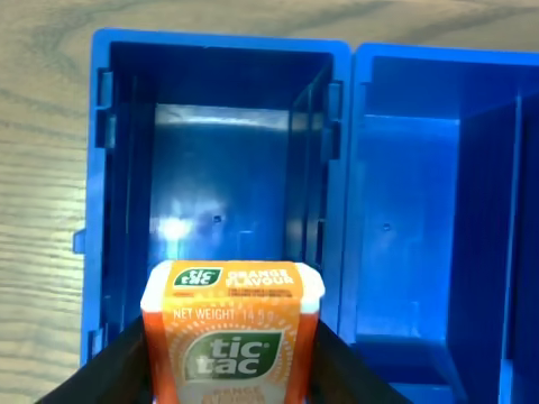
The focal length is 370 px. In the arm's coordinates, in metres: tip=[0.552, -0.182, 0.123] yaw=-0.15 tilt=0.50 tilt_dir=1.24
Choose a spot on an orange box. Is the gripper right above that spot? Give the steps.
Orange box: at (233, 294)
Where the gripper would land: (223, 337)
Offset right in the picture ≈ 0.001 m
Offset up in the picture ≈ 0.015 m
Picture right, in the arm's axes = (cos(yaw), sin(yaw)) = (cos(-0.15), sin(-0.15)) = (0.989, -0.149)
Picture up, in the arm's axes = (-sin(yaw), cos(yaw)) = (0.149, 0.989)
Move = offset right × picture right + offset up × picture up = 0.001 × (0.989, -0.149) + 0.015 × (0.149, 0.989) = (0.003, 0.015) m
Goal = tip + move = (0.552, -0.182) + (0.003, 0.015) = (0.555, -0.167) m
Distance to move = √(0.003² + 0.015²) = 0.015 m
Lined up (within 0.02 m)? 0.015 < 0.02, so yes
